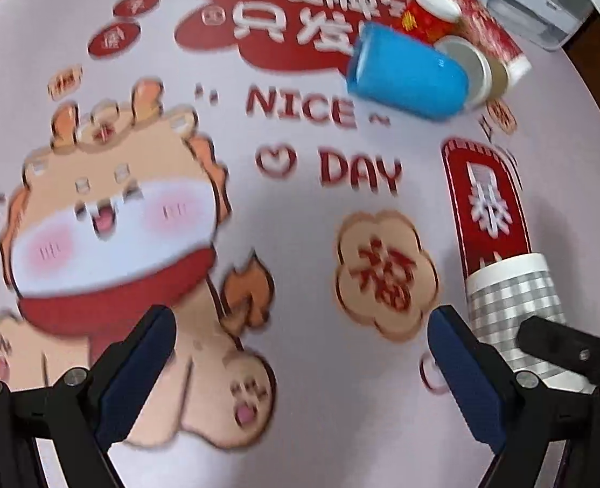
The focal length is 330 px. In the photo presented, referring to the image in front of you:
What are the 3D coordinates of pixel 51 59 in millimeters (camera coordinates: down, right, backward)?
(-180, -253, -224)

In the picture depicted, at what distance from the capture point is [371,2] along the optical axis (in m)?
0.345

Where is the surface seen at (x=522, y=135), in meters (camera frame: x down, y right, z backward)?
(-0.126, 0.272, -0.322)

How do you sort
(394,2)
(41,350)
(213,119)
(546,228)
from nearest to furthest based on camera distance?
1. (41,350)
2. (213,119)
3. (546,228)
4. (394,2)

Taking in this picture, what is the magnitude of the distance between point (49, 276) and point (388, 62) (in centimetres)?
29.6

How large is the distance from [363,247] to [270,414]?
0.128m

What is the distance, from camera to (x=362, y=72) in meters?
0.234

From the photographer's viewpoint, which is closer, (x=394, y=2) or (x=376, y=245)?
(x=376, y=245)

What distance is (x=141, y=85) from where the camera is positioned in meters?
0.235

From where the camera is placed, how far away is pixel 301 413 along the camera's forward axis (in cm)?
18.7

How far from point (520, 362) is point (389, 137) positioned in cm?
20.6

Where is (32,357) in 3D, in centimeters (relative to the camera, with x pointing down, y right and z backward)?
(8.0, -17.5, -15.6)

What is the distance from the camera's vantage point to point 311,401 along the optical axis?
0.191m

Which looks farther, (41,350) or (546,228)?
(546,228)

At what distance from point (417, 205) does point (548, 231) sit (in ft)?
0.578

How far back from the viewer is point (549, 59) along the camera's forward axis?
44.8 cm

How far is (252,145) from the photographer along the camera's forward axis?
237 mm

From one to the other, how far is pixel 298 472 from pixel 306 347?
0.085m

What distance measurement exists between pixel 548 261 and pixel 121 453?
39.6 cm

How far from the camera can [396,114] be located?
279mm

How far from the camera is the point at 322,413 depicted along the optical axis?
189 mm

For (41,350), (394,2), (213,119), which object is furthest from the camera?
(394,2)

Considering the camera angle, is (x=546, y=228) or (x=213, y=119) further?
(x=546, y=228)
